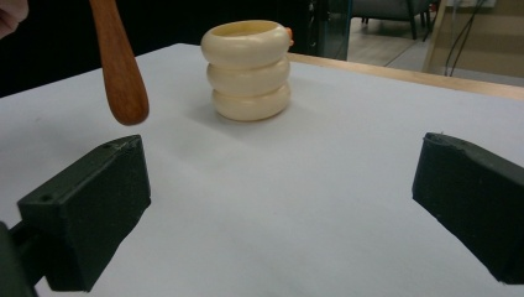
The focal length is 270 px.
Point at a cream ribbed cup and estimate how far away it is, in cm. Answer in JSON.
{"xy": [250, 69], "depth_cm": 29.3}
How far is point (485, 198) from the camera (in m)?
0.068
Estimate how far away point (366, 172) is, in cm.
24.3
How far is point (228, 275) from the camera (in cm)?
17.5
